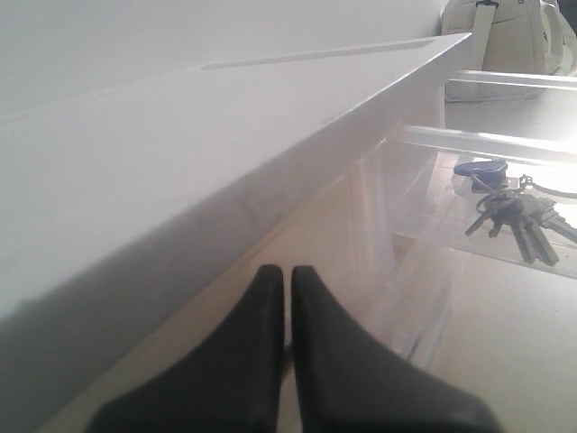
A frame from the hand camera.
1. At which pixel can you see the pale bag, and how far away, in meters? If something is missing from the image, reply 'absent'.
(506,36), 0.999m
